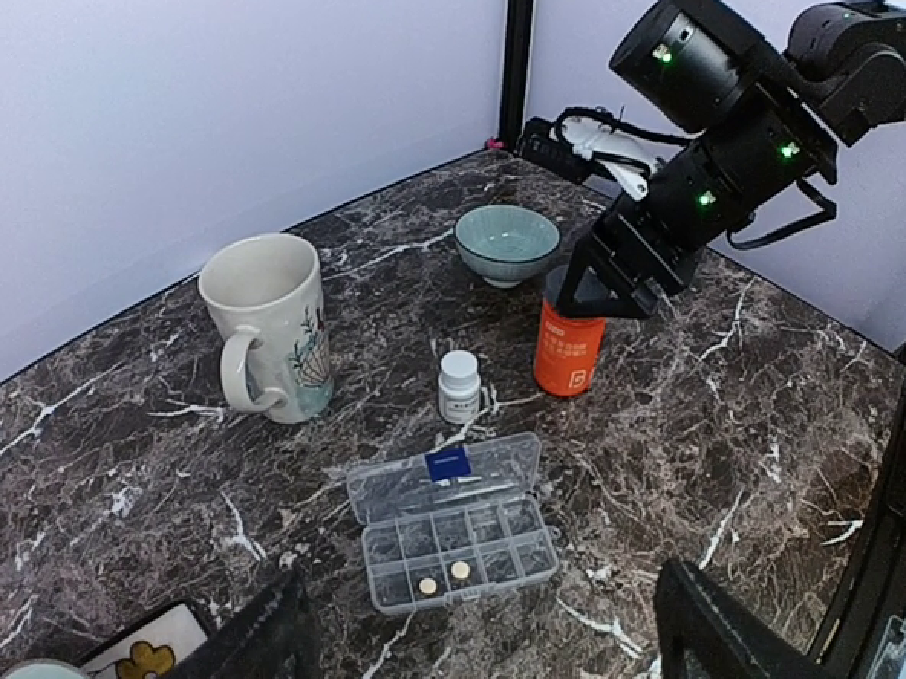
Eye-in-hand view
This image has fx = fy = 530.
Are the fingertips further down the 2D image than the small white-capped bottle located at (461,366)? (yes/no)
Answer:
Yes.
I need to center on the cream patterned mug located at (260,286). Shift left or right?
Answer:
It's left for the cream patterned mug located at (260,286).
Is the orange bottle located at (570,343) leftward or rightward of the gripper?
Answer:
Should be right.
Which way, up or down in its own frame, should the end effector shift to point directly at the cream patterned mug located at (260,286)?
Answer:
To aim directly at the cream patterned mug located at (260,286), the end effector must shift, in its own frame, down.
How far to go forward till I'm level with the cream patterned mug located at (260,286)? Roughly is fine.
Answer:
Something like 314 mm.
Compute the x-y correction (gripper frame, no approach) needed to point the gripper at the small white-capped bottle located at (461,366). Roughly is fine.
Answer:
The in-plane displacement from the gripper axis to the small white-capped bottle located at (461,366) amounts to 17 mm to the left and 109 mm down.
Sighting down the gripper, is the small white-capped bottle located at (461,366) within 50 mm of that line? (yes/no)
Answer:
no
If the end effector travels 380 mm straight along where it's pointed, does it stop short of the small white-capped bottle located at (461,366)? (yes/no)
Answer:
no
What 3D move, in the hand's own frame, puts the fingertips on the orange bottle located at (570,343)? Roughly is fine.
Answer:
Measured from the fingertips in the gripper's own frame, the orange bottle located at (570,343) lies 70 mm to the right, 99 mm down and 310 mm forward.
